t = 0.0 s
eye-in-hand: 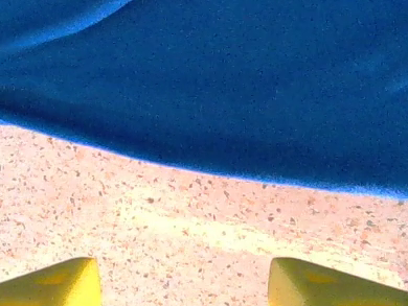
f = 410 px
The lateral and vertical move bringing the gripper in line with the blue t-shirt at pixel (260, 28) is 33 millimetres right and 33 millimetres up.
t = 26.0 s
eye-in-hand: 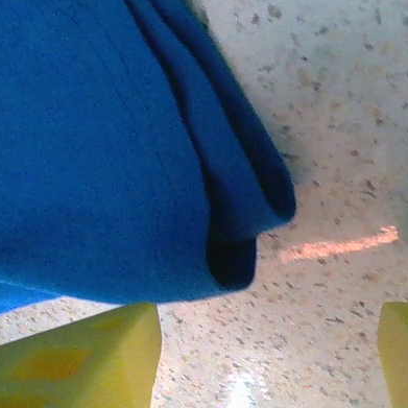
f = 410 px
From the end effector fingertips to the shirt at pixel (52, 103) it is 87 millimetres.
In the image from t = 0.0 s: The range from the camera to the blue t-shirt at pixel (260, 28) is 173 millimetres.
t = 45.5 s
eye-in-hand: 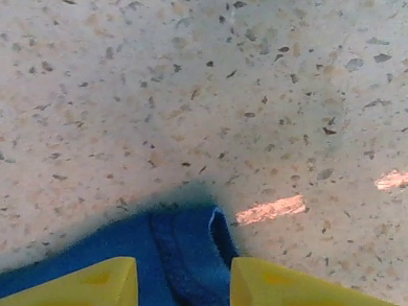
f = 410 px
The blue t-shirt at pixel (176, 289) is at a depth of 122 millimetres.
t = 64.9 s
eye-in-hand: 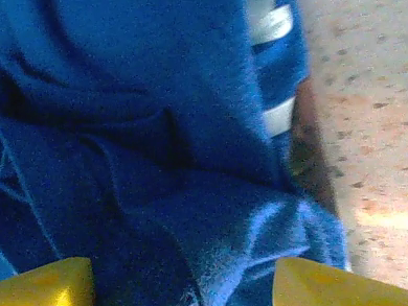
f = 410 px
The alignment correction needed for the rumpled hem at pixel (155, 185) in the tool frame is 8 millimetres left and 5 millimetres up.
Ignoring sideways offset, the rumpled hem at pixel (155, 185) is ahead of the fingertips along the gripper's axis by 29 millimetres.
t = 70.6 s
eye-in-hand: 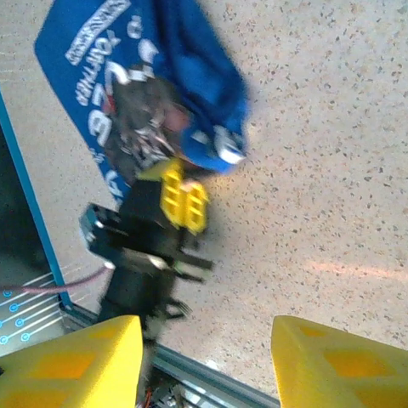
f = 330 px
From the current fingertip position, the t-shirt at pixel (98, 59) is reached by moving 103 millimetres left, 59 millimetres up and 283 millimetres forward.
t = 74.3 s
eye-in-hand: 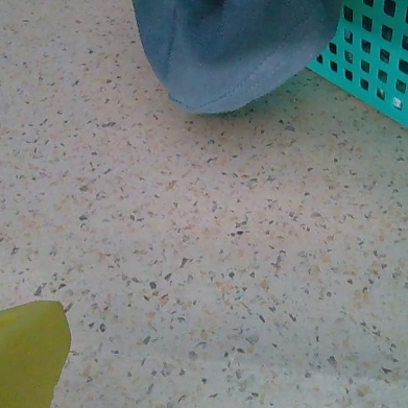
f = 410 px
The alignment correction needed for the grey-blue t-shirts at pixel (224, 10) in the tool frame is 15 millimetres left and 59 millimetres up.
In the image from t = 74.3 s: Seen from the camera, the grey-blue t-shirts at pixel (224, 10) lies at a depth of 148 millimetres.
